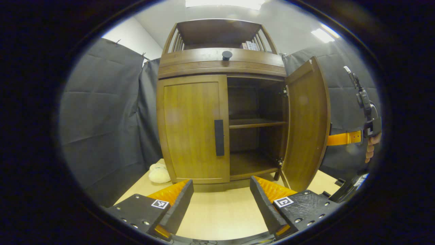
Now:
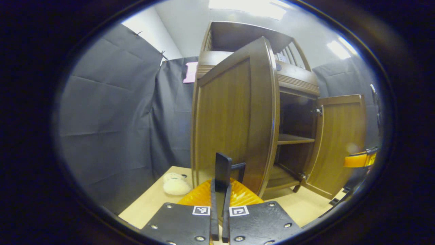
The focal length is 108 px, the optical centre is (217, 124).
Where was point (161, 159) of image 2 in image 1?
[151, 153]
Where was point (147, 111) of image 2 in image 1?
[134, 111]
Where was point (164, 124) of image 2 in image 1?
[150, 120]
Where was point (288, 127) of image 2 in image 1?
[263, 111]
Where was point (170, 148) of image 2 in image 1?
[158, 143]
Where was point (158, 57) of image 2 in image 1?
[139, 59]
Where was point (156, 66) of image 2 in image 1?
[138, 68]
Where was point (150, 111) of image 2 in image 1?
[136, 110]
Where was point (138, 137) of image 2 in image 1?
[128, 136]
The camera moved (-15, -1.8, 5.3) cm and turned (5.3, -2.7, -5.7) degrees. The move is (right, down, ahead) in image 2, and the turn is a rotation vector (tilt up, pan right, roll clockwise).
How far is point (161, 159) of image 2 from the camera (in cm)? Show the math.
Same point in image 1: (151, 153)
Lens distortion: too large to triangulate
Depth ≈ 102.3 cm
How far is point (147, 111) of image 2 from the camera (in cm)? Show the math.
Same point in image 1: (134, 111)
Lens distortion: too large to triangulate
Depth ≈ 105.0 cm
